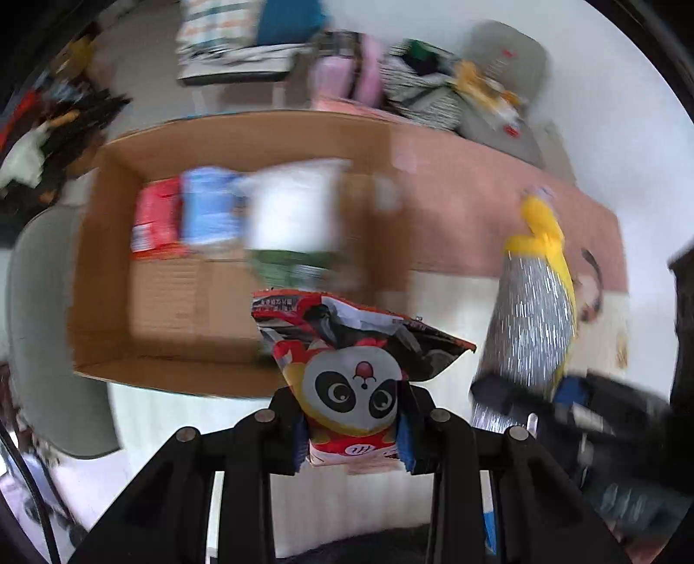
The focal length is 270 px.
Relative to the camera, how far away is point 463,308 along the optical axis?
306mm

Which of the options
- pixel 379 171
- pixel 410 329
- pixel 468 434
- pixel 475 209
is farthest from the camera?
pixel 475 209

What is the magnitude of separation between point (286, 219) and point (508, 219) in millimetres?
314

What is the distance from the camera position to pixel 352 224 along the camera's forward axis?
0.907 feet

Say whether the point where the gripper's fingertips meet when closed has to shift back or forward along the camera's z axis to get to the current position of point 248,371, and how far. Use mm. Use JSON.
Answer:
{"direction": "forward", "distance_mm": 99}

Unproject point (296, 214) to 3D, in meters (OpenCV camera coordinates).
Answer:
(-0.046, -0.071, 0.223)

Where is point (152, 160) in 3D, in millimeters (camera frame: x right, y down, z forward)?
(-223, -153, 212)

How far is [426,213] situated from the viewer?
0.306 metres

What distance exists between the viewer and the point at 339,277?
270 mm

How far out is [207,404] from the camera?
0.791ft

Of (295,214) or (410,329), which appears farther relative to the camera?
(295,214)

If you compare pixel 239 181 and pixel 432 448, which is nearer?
pixel 432 448

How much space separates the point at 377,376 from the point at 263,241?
17.4 cm

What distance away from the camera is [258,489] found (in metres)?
0.046

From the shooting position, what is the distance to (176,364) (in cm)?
22.3

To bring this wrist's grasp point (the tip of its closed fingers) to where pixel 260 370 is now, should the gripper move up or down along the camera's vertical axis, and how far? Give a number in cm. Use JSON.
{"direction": "down", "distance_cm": 3.6}

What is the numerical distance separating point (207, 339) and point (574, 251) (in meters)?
0.601

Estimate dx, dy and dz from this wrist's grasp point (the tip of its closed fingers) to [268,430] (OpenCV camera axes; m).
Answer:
(-0.024, 0.005, -0.061)

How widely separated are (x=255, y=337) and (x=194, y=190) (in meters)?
0.161

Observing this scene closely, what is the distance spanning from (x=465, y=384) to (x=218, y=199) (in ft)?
1.153

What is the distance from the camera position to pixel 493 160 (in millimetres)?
337

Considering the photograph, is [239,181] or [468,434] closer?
[468,434]

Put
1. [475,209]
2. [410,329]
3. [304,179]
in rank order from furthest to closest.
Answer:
1. [475,209]
2. [304,179]
3. [410,329]

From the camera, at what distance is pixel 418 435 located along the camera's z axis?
0.233 ft

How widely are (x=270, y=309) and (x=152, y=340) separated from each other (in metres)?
0.217

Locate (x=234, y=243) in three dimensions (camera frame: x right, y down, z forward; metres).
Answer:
(-0.115, -0.052, 0.244)

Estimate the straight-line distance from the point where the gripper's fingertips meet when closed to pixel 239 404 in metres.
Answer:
0.185
